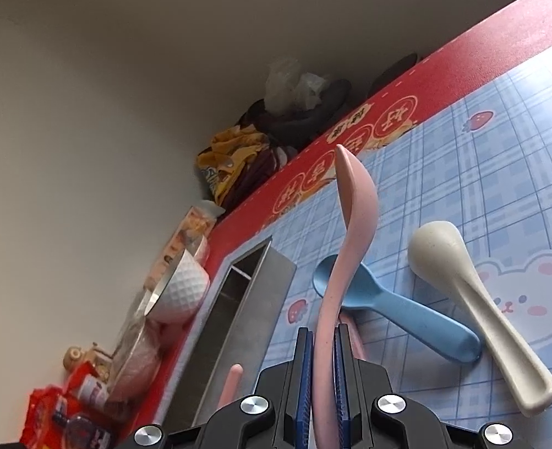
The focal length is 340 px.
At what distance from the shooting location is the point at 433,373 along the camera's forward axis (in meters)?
0.136

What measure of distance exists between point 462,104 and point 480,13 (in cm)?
91.9

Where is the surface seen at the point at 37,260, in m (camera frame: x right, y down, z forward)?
(-0.651, 0.077, 0.752)

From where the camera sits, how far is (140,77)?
3.900ft

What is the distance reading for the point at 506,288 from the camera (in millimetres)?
129

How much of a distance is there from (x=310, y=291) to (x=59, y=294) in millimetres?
780

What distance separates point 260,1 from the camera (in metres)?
1.070

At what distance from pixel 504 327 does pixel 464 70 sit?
305mm

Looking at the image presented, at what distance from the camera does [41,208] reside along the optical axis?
810mm

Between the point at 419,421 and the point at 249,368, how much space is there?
22.3cm

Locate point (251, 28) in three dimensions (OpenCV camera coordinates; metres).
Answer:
(-0.118, -0.757, 1.159)

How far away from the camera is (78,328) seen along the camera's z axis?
2.475 feet

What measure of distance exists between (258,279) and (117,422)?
0.557m

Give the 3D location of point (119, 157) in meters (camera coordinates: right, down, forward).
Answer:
(-0.519, -0.228, 1.028)

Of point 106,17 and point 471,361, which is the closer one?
point 471,361

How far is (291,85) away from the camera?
107.0cm

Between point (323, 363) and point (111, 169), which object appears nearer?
point (323, 363)

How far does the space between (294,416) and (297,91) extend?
43.63 inches

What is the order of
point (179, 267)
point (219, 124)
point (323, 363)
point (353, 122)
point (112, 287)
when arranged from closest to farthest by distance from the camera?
point (323, 363) → point (353, 122) → point (179, 267) → point (112, 287) → point (219, 124)

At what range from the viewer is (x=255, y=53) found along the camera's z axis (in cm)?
123.0

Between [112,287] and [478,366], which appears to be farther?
[112,287]

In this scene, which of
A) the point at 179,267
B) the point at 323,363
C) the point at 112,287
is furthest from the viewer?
the point at 112,287

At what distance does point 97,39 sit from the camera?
112.9 centimetres
